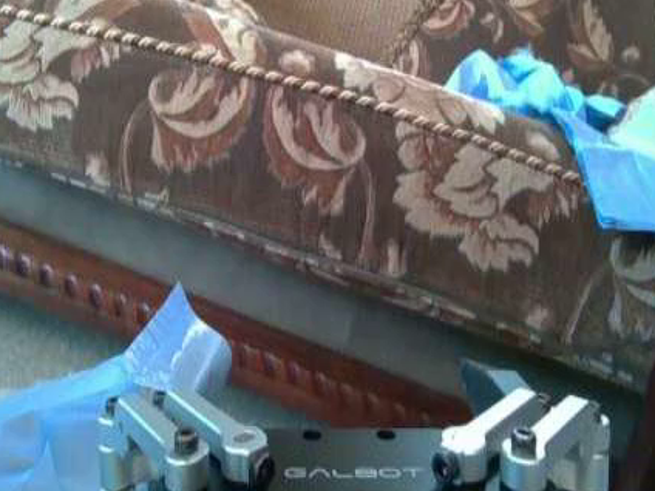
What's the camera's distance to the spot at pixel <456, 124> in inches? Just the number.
25
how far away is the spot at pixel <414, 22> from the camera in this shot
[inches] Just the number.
48
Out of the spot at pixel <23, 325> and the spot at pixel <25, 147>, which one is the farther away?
spot at pixel <23, 325>
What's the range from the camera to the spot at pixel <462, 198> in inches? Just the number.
25
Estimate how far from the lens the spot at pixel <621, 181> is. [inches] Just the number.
25
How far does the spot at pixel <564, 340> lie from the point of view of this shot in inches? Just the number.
25
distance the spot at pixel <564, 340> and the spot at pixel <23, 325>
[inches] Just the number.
33
